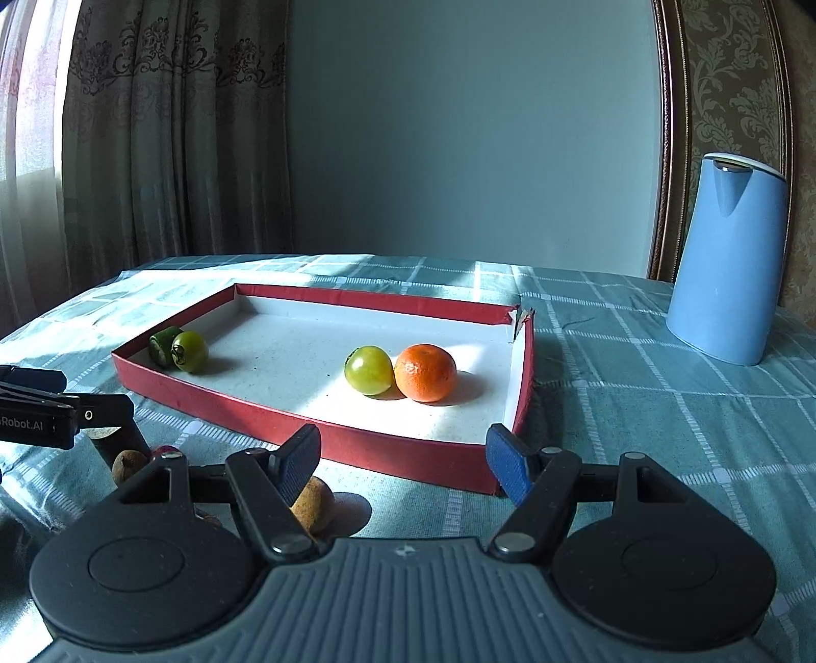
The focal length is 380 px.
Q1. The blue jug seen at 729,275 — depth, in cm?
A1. ~30 centimetres

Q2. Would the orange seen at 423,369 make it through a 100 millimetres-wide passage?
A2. yep

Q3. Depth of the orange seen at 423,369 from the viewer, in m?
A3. ~0.25 metres

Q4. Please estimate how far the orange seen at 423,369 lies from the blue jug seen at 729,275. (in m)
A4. ~0.35 metres

